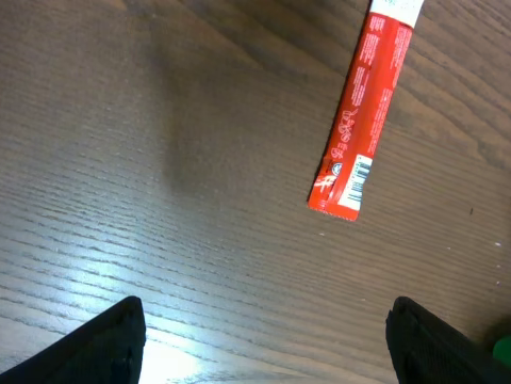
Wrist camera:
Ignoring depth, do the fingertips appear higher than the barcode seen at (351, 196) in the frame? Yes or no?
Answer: no
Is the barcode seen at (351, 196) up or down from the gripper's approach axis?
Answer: down
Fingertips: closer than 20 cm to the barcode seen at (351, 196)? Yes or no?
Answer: yes
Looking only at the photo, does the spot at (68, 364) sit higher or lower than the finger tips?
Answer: lower
